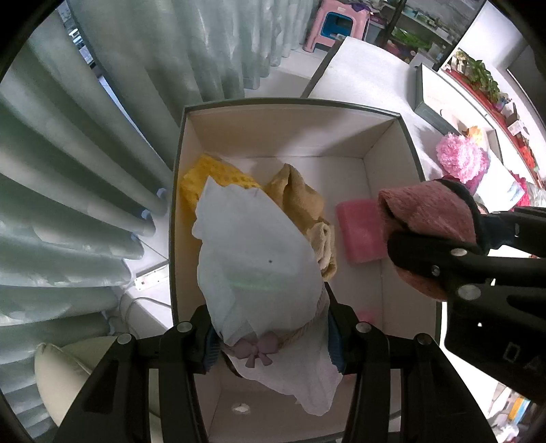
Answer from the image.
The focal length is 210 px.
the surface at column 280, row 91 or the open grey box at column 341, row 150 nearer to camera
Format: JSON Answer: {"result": "open grey box at column 341, row 150"}
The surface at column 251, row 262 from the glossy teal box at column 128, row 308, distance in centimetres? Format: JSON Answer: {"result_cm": null}
